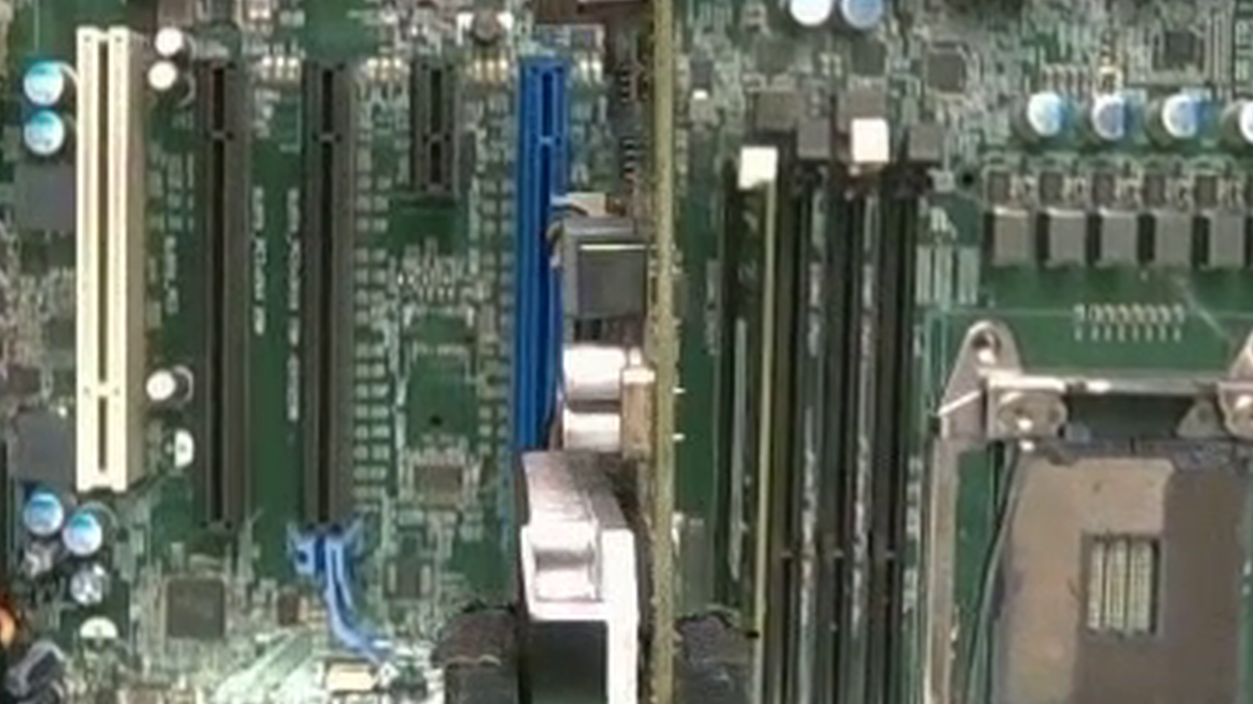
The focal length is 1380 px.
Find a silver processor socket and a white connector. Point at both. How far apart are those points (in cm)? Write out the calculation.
Silver processor socket: pixel (1121, 583), depth ≈ 27.1 cm
White connector: pixel (106, 260), depth ≈ 25.7 cm
Offset across the image ≈ 20.7 cm
Depth offset = 27.1 - 25.7 = 1.4 cm
Distance = √(offset across the image² + depth offset²) = √(20.7² + 1.4²) = 20.7 cm
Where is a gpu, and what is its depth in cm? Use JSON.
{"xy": [586, 590], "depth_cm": 13.8}
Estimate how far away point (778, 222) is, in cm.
26.2
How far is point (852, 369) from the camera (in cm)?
26.7
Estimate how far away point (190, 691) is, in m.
0.27
